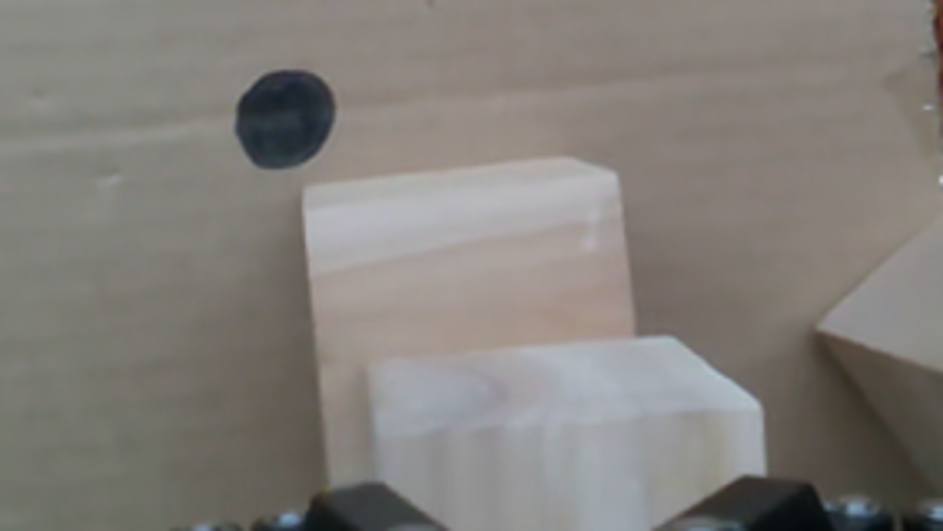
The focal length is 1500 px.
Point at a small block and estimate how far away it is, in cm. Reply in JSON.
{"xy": [552, 446], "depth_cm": 22.5}
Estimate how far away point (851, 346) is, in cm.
34.2
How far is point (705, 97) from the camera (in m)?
0.35
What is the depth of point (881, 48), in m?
0.36
